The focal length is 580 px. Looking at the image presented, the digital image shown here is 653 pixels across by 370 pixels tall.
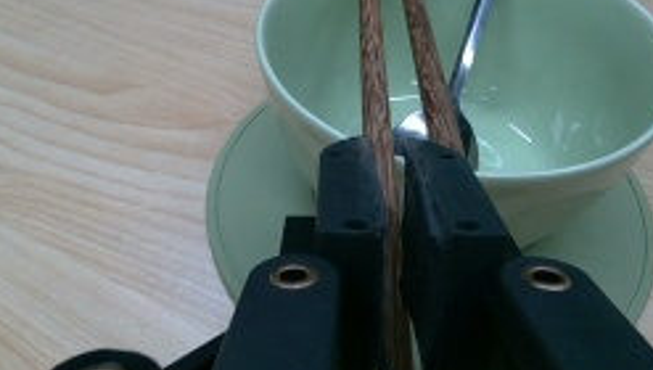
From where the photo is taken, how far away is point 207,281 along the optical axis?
191 millimetres

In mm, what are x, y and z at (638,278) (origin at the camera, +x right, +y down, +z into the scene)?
(102, 31, 186)

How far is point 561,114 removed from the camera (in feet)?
0.682

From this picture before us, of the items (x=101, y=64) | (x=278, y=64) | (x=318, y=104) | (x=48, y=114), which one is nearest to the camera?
(x=278, y=64)

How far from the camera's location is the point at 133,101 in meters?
0.256

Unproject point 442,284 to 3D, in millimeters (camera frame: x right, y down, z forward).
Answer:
(15, 13, 76)

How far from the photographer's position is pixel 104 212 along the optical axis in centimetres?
21.2

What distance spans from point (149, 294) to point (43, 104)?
0.389 ft

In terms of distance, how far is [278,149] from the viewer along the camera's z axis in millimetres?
227

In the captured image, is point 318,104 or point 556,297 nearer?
point 556,297

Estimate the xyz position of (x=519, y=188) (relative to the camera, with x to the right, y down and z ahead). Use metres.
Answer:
(0.044, 0.001, 0.128)

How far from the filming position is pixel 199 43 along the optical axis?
0.287m

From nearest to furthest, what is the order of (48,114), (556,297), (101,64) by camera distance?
1. (556,297)
2. (48,114)
3. (101,64)

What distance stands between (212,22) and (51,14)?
8.8cm

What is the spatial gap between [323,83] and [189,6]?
0.137 metres

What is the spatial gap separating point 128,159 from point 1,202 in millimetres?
47

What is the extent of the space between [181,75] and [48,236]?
99 millimetres

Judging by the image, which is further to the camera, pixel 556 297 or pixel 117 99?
pixel 117 99

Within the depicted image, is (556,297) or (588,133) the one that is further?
(588,133)

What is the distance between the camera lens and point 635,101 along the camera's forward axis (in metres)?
0.168

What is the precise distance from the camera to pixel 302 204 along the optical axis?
8.19 inches

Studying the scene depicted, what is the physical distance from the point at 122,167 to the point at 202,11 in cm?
11.8

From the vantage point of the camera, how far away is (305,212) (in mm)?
205
